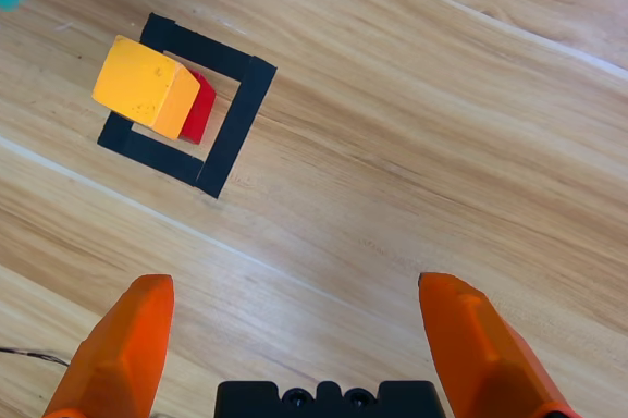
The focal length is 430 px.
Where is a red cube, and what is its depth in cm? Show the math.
Position in the image: (196, 109)
Edges: (194, 143), (203, 76)
Size in the image = √((203 - 194)² + (143 - 76)²) = 68 px
Actual size ≈ 4.4 cm
Depth = focal length · actual size / size in the image = 430 · 4.4 / 68 = 27.8 cm
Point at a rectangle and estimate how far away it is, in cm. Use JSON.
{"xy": [233, 125], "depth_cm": 30.8}
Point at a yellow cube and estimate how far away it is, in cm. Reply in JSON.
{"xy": [143, 85], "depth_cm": 23.2}
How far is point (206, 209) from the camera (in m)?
0.315
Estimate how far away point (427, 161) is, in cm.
29.6
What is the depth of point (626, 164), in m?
0.282
